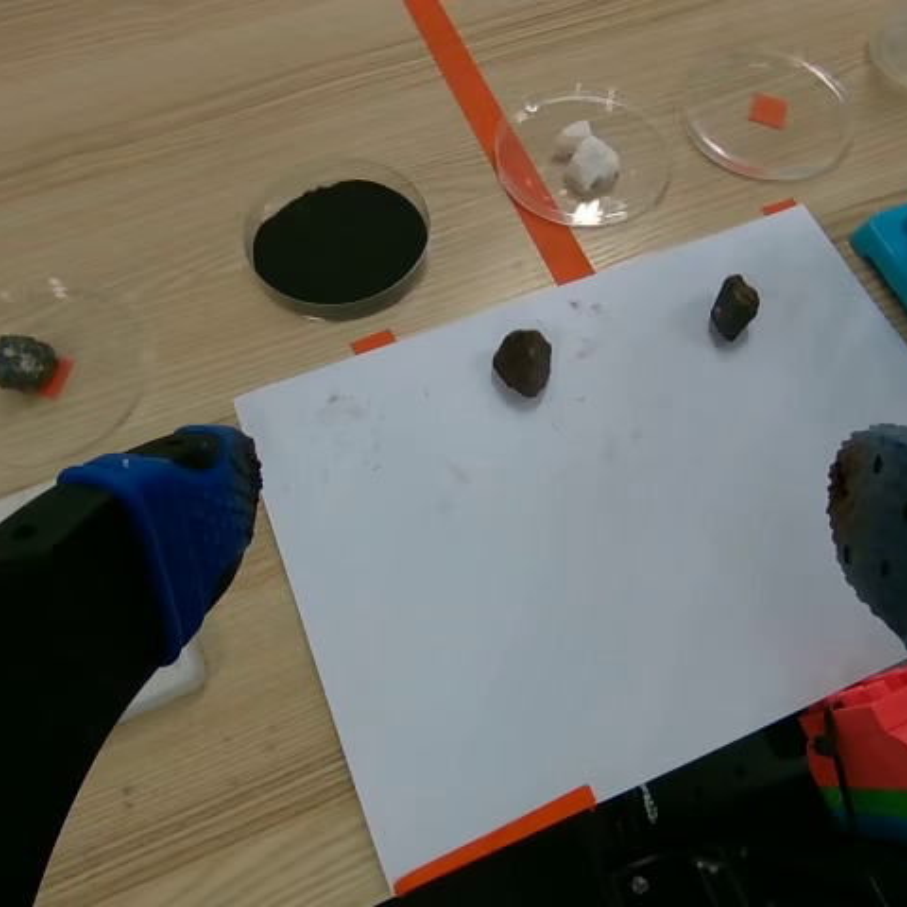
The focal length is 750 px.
The small dark brown rock at (524, 354) measures 2.4 centimeters across.
The white paper at (571, 590) has a depth from the camera of 29.7 centimeters.
